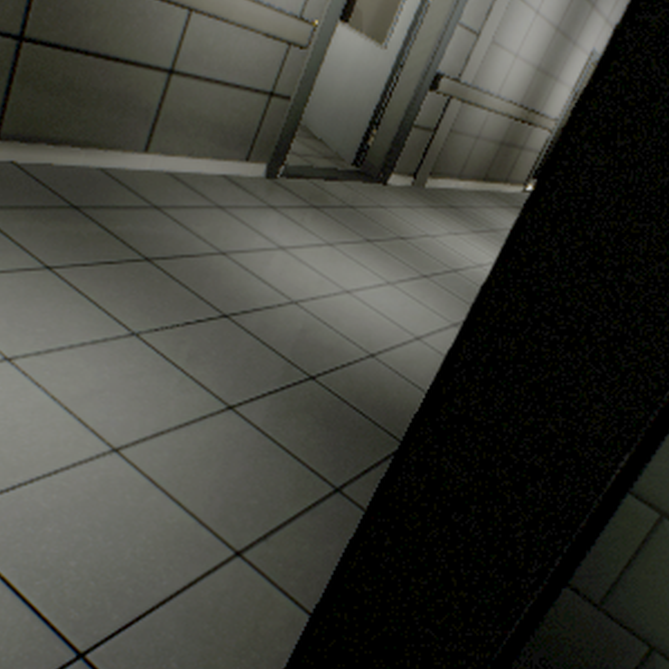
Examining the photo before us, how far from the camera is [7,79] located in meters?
3.62

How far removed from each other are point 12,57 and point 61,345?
172cm

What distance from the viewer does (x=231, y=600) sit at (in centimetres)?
189

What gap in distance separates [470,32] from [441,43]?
0.56 m

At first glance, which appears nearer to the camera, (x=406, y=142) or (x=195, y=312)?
(x=195, y=312)

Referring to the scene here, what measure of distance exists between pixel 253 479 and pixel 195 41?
296cm

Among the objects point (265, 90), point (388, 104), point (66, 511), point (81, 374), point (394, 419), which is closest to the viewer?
point (66, 511)

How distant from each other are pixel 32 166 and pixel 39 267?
3.65ft

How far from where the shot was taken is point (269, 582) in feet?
6.52

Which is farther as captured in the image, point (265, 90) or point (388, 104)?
point (388, 104)

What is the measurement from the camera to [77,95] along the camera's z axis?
3933 mm

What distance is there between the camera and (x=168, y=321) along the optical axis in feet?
9.96

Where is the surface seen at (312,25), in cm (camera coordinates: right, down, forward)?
(-12, -207, 487)

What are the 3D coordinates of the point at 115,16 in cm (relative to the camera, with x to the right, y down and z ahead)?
(-107, -161, 383)

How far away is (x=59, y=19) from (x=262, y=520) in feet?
8.92

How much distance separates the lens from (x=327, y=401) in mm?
2939

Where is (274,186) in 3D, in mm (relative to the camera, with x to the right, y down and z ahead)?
(-401, -1076, 5339)

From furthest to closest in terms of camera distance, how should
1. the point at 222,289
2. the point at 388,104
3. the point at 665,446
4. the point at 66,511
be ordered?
1. the point at 388,104
2. the point at 222,289
3. the point at 66,511
4. the point at 665,446

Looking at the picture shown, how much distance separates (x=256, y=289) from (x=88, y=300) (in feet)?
2.93

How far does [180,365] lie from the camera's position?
2.77 m

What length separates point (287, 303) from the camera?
3.63m

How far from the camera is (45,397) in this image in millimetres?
2347

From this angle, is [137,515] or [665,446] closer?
[665,446]
